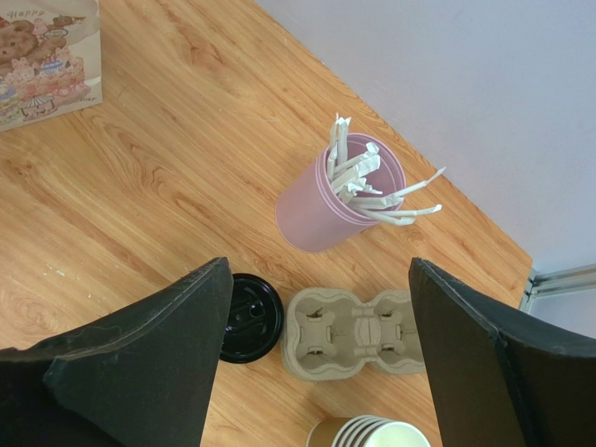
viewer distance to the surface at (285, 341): 45 cm
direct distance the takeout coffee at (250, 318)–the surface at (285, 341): 5 cm
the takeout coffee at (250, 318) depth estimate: 43 cm
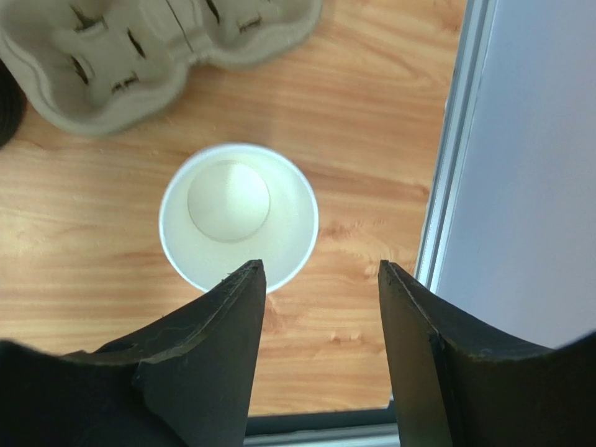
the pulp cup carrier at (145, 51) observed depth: 30 cm
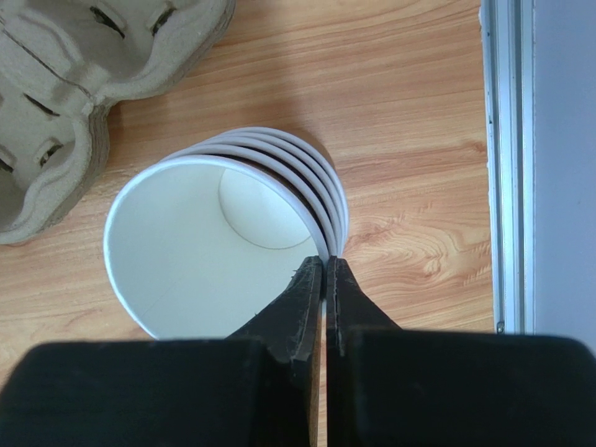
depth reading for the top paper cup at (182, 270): 18 cm
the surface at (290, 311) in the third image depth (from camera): 9 cm
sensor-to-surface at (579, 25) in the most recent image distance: 27 cm
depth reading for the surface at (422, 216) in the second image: 42 cm
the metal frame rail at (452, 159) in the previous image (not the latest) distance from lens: 45 cm
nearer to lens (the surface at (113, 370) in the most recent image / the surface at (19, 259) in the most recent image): the surface at (113, 370) in the most recent image
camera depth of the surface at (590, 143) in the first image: 51 cm
